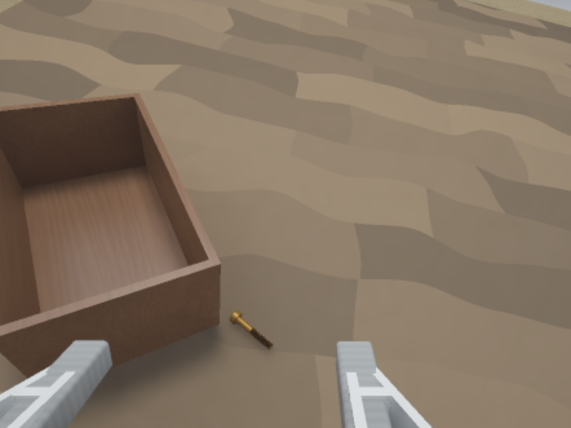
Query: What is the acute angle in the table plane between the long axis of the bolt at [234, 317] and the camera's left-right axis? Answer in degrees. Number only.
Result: 39
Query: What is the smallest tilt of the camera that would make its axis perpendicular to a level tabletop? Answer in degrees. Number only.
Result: 43
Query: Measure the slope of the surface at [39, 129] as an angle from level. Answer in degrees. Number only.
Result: 90
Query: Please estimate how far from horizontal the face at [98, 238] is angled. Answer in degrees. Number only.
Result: 0
